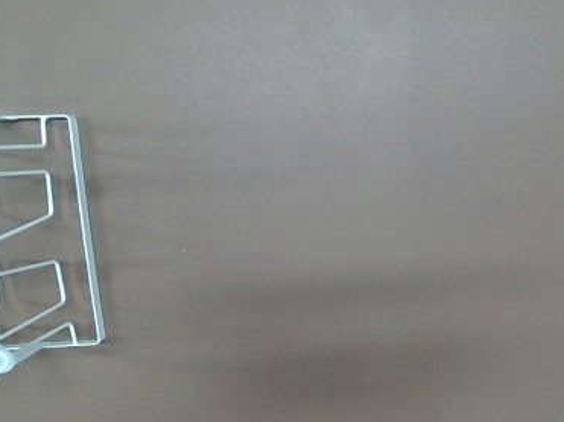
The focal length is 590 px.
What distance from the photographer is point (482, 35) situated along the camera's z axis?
54.0 centimetres

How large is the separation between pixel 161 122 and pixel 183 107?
25mm

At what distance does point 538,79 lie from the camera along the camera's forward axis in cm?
53.8

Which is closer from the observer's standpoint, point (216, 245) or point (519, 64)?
point (519, 64)

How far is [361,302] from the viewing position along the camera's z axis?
0.586 m

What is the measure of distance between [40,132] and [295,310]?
29.7 cm

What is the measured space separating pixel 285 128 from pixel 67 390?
14.02 inches

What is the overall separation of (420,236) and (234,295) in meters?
0.195

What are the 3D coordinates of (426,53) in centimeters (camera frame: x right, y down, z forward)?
(13.5, -14.7, 54.9)

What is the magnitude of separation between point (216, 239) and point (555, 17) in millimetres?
384

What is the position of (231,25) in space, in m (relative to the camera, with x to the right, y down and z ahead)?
(-0.044, -0.170, 0.568)

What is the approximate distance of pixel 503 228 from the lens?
55.9cm

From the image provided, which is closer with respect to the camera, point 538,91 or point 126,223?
point 538,91

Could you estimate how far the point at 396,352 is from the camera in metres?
0.588

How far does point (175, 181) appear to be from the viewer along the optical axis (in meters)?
0.593

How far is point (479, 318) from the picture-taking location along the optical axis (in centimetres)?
57.3

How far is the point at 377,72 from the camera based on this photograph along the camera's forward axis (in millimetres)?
557

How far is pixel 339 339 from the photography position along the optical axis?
594mm

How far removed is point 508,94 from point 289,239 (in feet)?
0.826

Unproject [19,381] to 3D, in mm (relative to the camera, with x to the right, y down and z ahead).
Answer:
(-272, 180, 641)

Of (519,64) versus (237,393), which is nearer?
(519,64)
